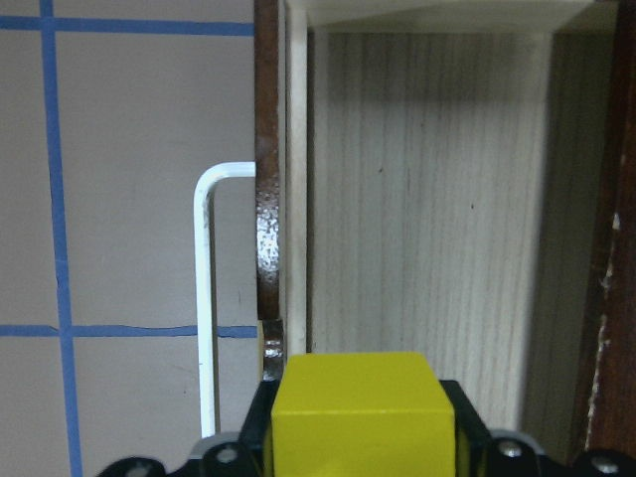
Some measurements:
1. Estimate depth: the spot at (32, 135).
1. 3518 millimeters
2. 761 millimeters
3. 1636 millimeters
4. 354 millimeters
4
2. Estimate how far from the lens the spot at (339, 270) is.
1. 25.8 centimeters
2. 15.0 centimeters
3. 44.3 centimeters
1
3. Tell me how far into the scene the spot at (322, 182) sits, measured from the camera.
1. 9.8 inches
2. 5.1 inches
1
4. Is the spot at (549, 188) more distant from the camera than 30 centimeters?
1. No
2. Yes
1
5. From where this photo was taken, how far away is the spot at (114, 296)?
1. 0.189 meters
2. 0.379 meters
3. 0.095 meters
2
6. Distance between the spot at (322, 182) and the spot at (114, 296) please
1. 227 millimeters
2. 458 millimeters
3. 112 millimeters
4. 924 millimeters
1
